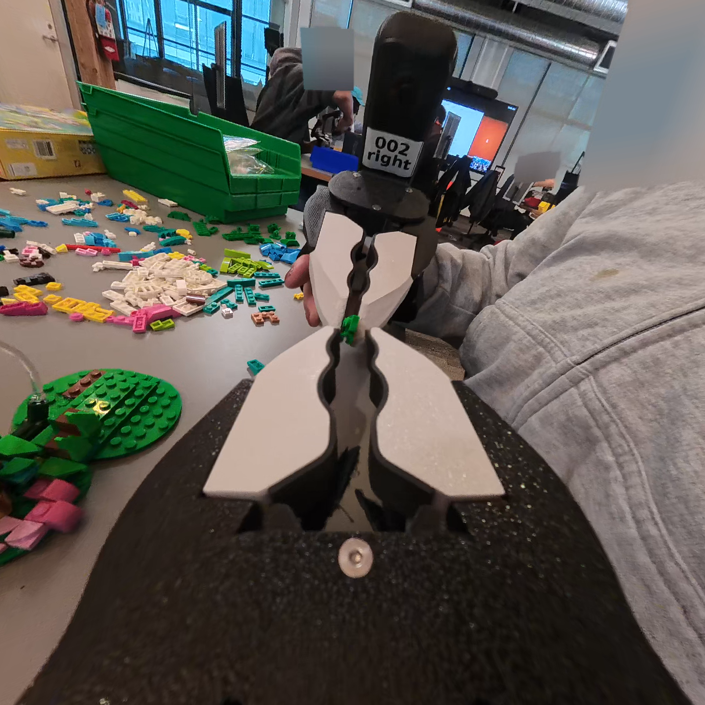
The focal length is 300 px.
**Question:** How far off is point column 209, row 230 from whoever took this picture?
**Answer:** Roughly 44.0 centimeters

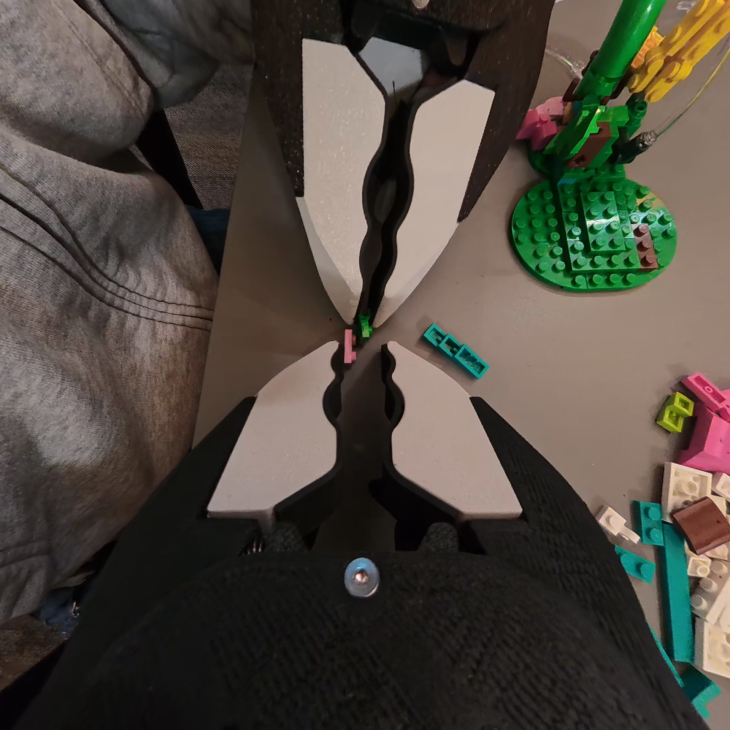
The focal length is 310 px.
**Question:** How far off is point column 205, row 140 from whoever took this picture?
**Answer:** Roughly 104.0 centimeters

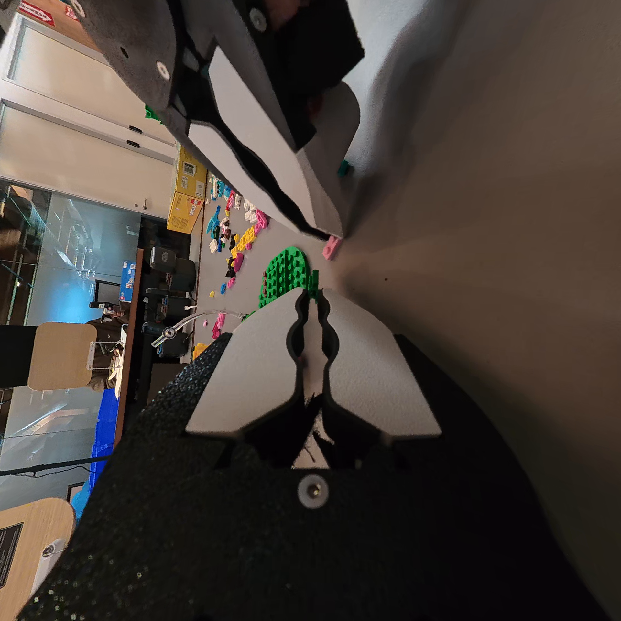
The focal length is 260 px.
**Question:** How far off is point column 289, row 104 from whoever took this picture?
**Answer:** Roughly 9.4 centimeters

